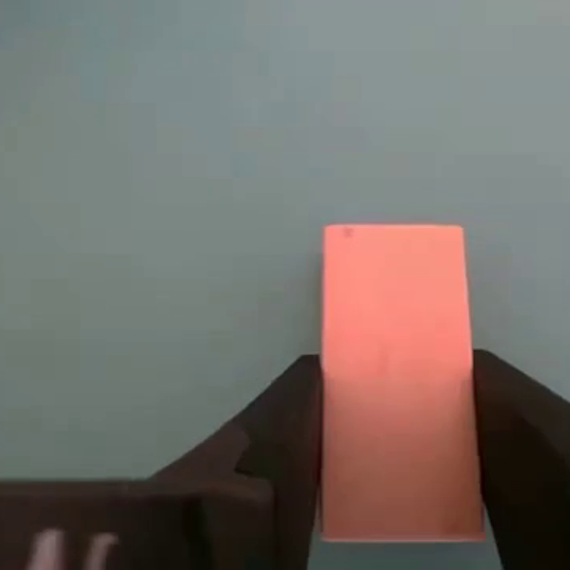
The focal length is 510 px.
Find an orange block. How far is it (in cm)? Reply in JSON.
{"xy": [393, 380], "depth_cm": 9.6}
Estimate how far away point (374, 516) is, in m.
0.090
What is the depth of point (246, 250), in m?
0.121
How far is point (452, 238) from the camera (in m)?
0.104
